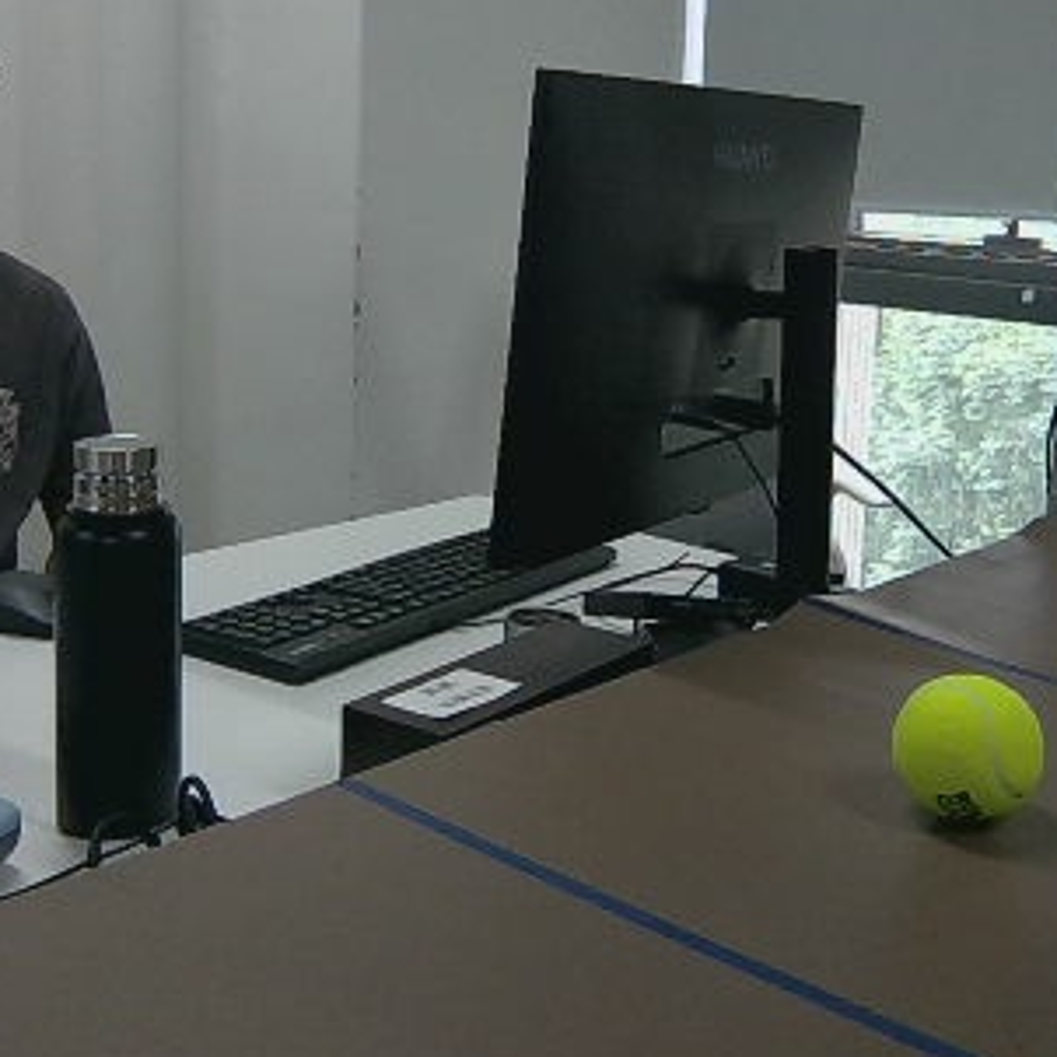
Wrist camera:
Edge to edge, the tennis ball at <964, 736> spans 6.6 cm.
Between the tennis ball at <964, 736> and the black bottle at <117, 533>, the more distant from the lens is the black bottle.
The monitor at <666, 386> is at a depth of 115.9 cm.
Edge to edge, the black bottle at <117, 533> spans 6.5 cm.
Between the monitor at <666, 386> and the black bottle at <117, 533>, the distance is 41.1 cm.
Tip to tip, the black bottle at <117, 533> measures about 22.8 cm.
